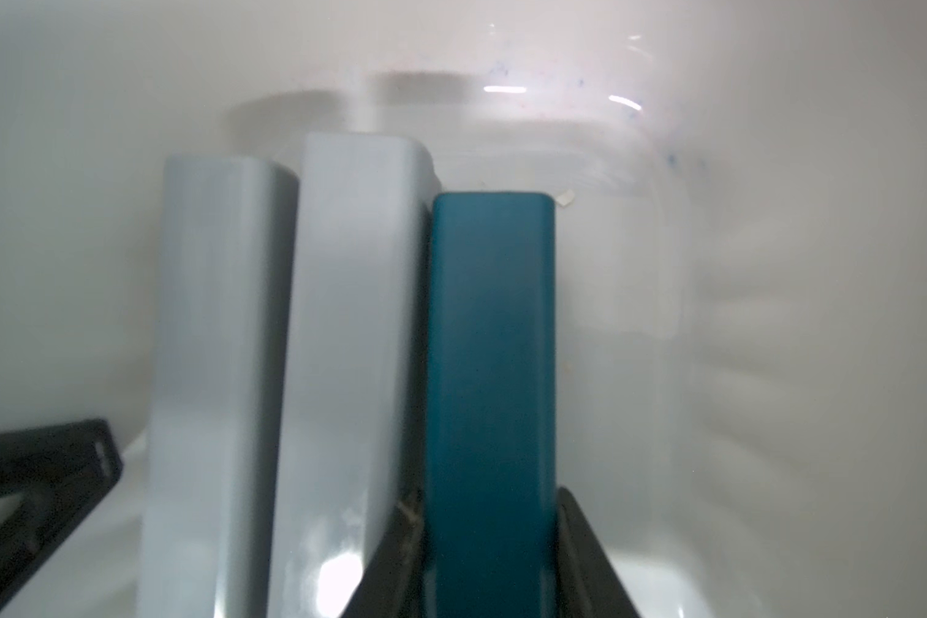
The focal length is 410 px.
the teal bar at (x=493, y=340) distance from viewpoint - 3 inches
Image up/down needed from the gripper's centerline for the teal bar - up
